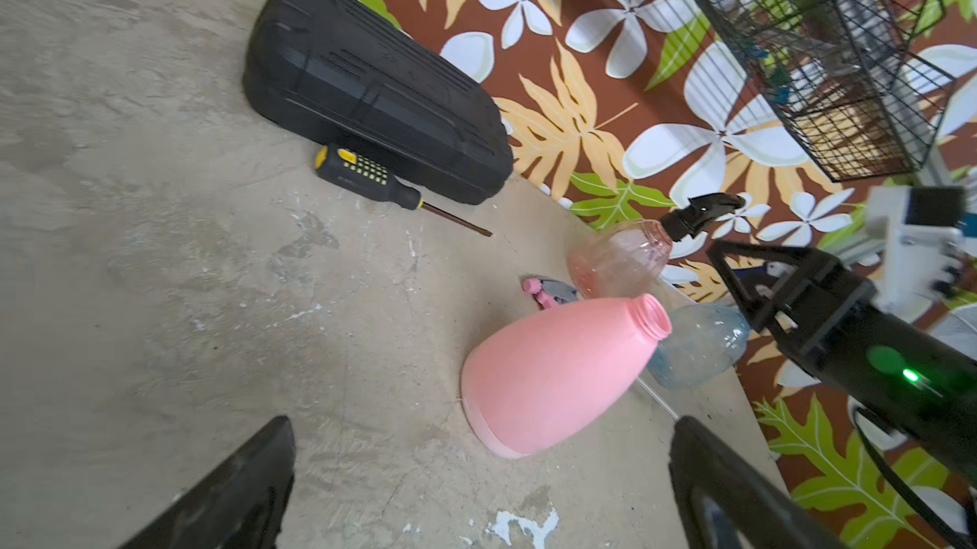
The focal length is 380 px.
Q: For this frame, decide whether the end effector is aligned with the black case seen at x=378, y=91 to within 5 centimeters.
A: no
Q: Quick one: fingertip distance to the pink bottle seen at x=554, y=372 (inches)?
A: ~6.0 inches
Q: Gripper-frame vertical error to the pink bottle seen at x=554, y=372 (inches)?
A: 3.8 inches down
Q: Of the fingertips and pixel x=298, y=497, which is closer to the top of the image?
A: the fingertips
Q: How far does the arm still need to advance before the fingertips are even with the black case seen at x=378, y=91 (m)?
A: ~0.253 meters
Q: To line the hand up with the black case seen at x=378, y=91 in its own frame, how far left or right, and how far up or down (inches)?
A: 3.3 inches left; 1.6 inches up
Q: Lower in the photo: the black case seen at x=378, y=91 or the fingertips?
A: the fingertips
